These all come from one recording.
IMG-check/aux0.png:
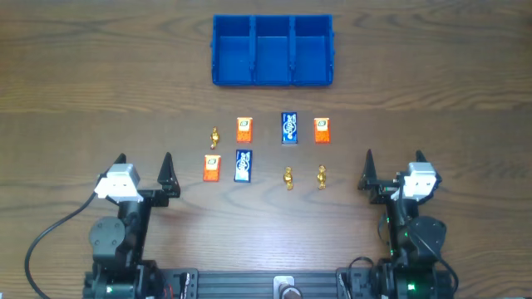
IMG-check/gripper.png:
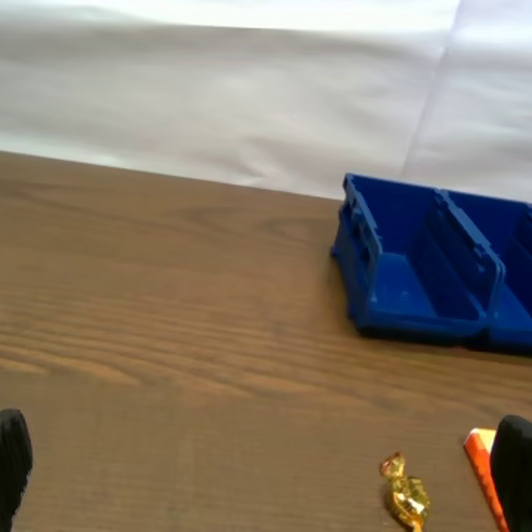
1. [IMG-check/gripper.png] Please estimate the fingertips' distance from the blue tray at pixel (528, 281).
Roughly 44.1 cm
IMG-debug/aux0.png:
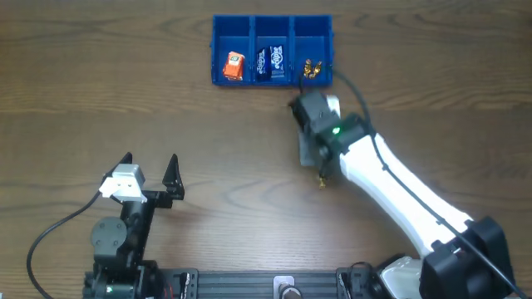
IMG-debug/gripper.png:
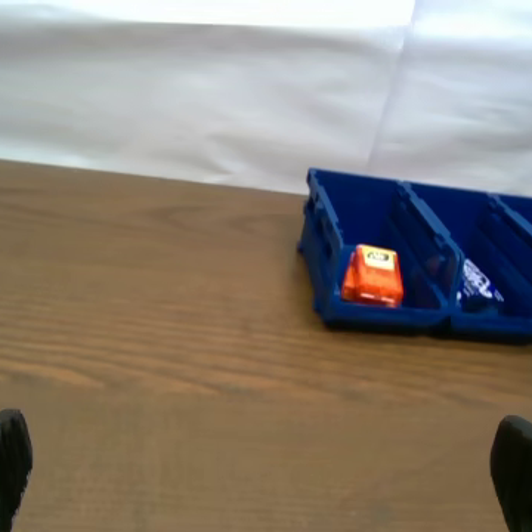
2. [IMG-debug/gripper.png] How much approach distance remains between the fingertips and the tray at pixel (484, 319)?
Roughly 26.9 cm
